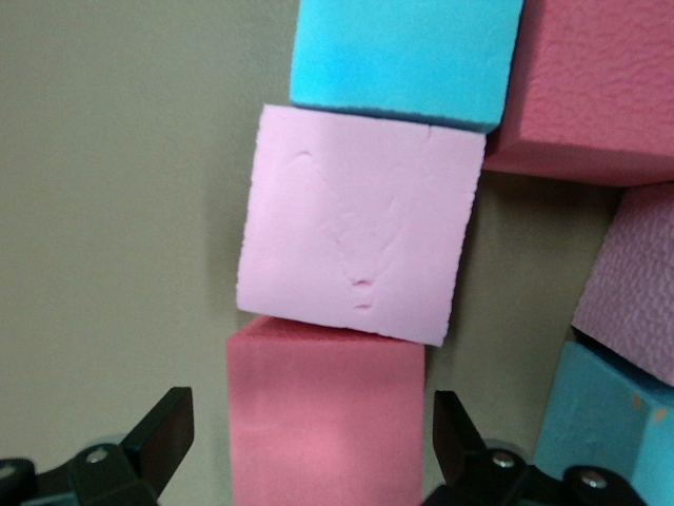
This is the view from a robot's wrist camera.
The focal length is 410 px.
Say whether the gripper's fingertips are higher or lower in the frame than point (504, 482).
In the frame, the gripper's fingertips appear higher than point (504, 482).
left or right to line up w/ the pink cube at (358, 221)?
Should be right.
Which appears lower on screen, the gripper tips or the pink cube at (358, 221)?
In the shot, the gripper tips appear lower than the pink cube at (358, 221).
